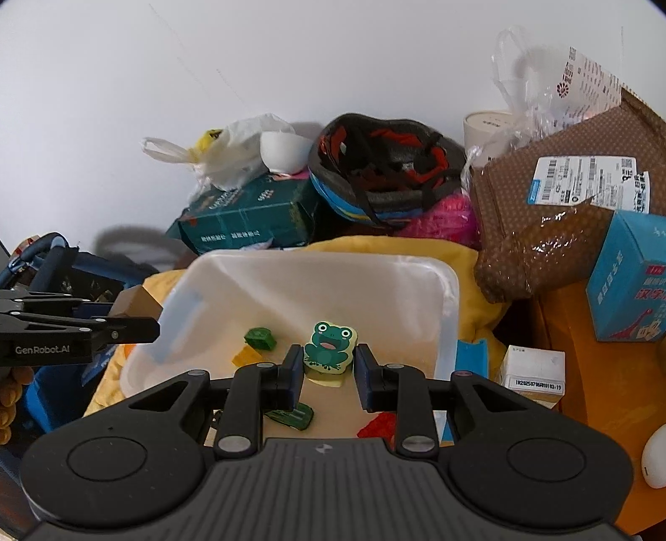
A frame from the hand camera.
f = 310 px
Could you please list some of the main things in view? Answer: Gripper, bin, frog block, helmet, boxes, bags
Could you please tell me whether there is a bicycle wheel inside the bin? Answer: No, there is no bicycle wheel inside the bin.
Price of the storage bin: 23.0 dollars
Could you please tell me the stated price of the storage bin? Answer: The stated price of the storage bin is 23.0 dollars.
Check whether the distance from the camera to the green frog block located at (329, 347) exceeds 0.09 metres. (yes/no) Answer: Yes
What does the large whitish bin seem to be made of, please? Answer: Translucent plastic
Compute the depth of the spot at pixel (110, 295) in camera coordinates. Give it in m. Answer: Roughly 0.876 metres
